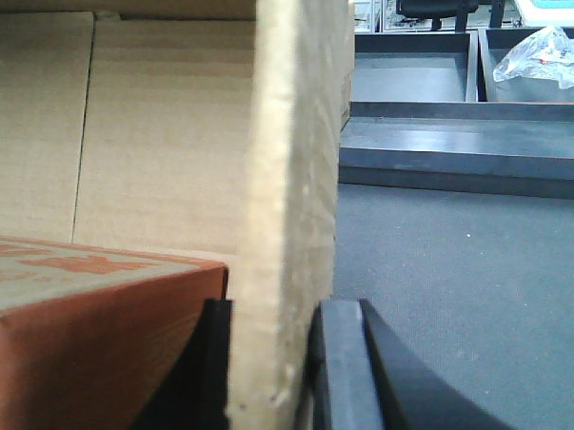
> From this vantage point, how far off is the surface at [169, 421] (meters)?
Looks like 0.075 meters.
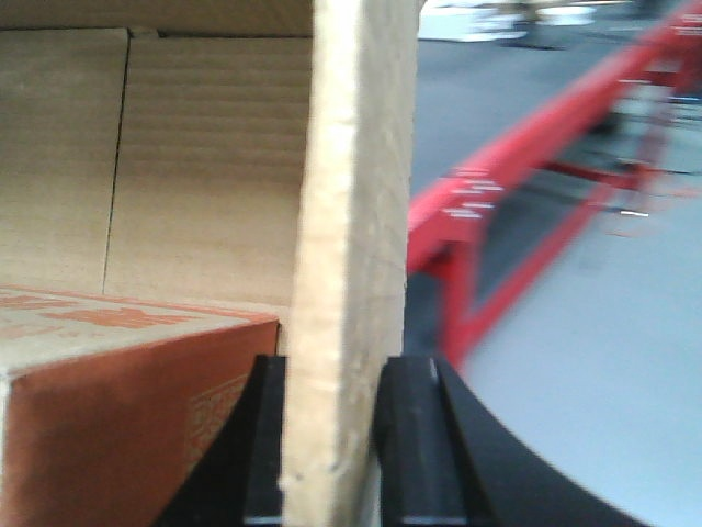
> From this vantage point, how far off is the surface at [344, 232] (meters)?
Looks like 0.076 meters.
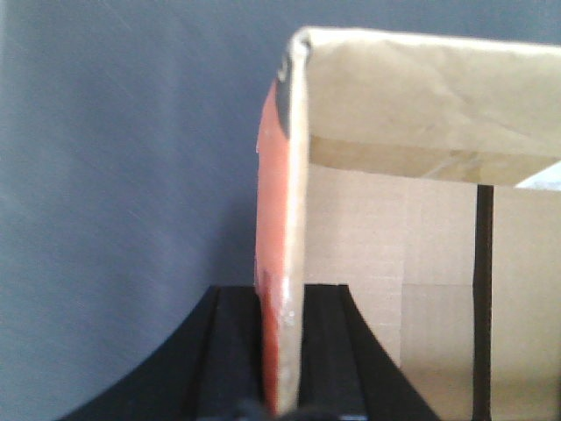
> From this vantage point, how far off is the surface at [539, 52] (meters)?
Looks like 0.095 meters.
